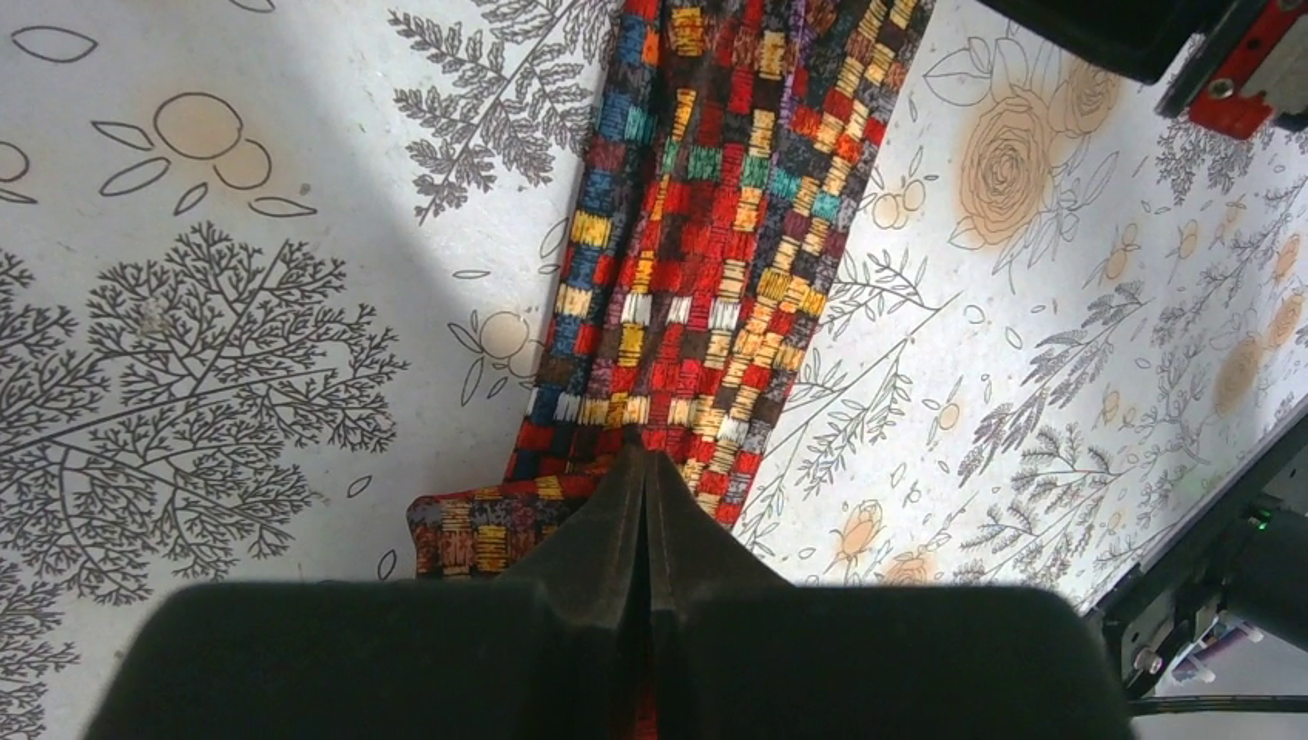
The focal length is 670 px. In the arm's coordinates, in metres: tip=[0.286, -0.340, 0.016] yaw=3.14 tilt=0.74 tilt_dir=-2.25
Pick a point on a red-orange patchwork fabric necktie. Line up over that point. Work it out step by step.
Red-orange patchwork fabric necktie: at (725, 230)
Where the gripper would land: (628, 445)
Offset right in the picture ≈ 0.021 m
Offset up in the picture ≈ 0.050 m
Picture right, in the arm's axes = (cos(yaw), sin(yaw)) = (cos(3.14), sin(3.14)) = (-1.000, 0.002)
Picture up, in the arm's axes = (-sin(yaw), cos(yaw)) = (-0.002, -1.000)
Move = offset right × picture right + offset up × picture up = 0.021 × (-1.000, 0.002) + 0.050 × (-0.002, -1.000) = (-0.021, -0.050) m
New position = tip + move = (0.286, -0.340) + (-0.021, -0.050) = (0.265, -0.390) m
Length of the move = √((-0.021)² + (-0.050)²) = 0.054 m
Already lined up (within 0.02 m)? 0.054 ≥ 0.02, so no
